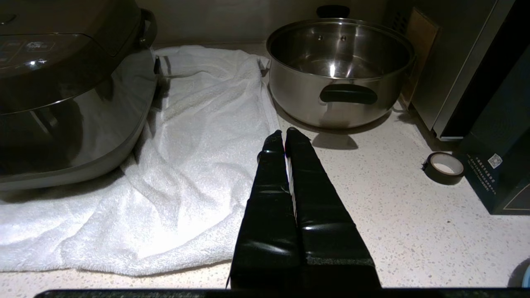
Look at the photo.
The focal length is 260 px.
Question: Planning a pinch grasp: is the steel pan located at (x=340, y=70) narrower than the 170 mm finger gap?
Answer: No.

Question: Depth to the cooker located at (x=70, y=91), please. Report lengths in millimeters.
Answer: Roughly 277 mm.

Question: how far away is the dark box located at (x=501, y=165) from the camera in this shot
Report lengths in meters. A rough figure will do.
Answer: Roughly 0.34 m.

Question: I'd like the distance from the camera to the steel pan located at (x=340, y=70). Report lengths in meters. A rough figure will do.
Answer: Roughly 0.56 m.

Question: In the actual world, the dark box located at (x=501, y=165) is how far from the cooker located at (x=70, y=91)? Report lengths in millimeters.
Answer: Roughly 524 mm.

